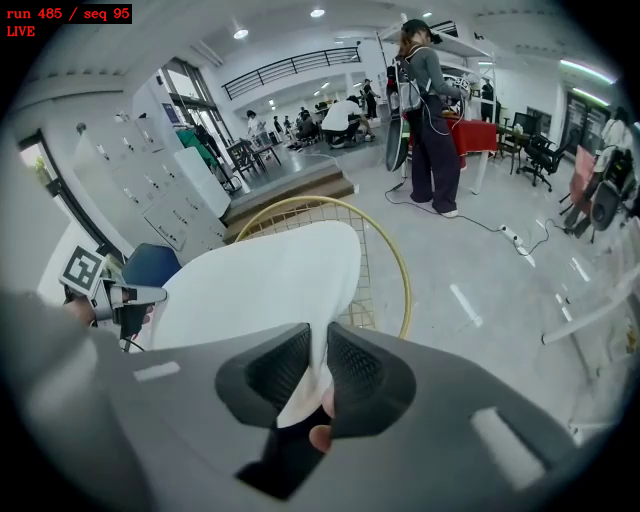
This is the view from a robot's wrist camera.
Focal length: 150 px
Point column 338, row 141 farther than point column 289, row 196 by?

1.2 ft.

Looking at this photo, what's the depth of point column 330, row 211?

5.3 ft.

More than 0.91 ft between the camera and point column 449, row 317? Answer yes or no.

Yes.

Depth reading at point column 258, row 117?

12.0 ft.

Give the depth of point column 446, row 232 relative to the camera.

3.3 ft.

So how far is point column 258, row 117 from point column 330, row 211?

15.9 ft.

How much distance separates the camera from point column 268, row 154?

12.8 ft.

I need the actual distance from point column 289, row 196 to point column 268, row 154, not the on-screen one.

10.4 ft.

